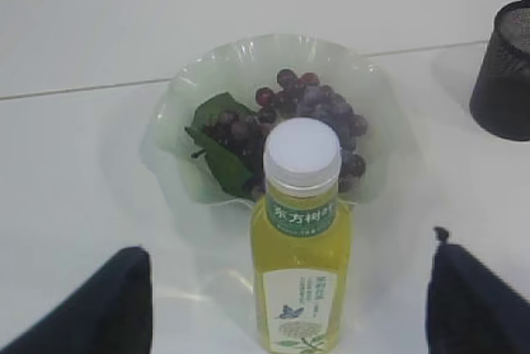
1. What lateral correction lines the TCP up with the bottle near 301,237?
1 cm to the right
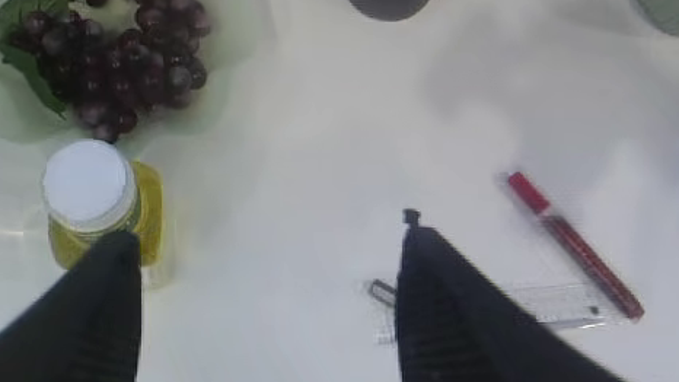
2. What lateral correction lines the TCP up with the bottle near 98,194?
7 cm to the left
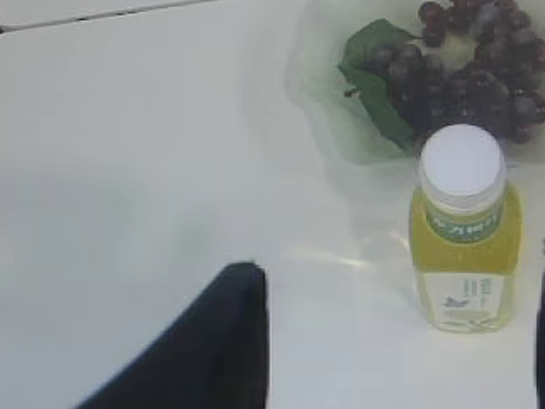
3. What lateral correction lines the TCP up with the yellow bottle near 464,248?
4 cm to the right
